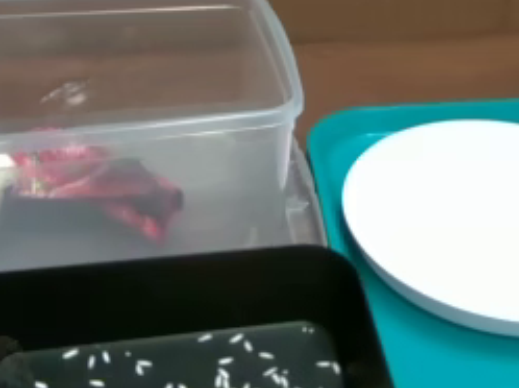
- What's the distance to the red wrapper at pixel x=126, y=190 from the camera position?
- The distance between the lens and the red wrapper at pixel x=126, y=190 is 11.6 inches.
